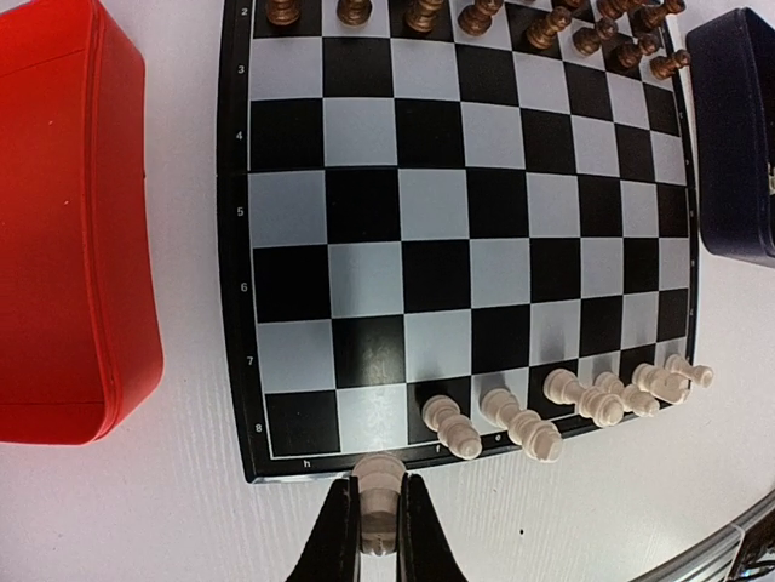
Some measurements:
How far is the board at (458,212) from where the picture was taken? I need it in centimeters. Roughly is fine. Its depth is about 18 centimeters.
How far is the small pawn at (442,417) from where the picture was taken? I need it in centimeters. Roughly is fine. Its depth is about 17 centimeters.
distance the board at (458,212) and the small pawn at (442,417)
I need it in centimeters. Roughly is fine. approx 9 centimeters
